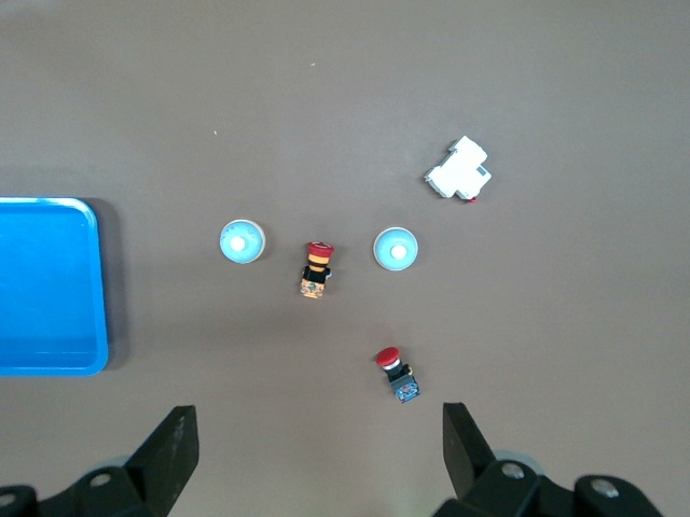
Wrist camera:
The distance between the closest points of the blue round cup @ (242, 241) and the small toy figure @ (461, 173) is 24 centimetres.
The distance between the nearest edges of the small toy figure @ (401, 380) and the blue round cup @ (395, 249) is 12 centimetres.
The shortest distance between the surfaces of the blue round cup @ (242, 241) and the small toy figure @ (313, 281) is 6 centimetres.
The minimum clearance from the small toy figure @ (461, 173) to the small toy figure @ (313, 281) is 16 centimetres.
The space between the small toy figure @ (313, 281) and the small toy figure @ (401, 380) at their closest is 13 centimetres.
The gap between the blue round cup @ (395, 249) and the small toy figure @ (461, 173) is 7 centimetres.
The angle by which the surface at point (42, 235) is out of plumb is 89°.
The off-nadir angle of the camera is 9°.
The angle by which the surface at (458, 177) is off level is 1°.
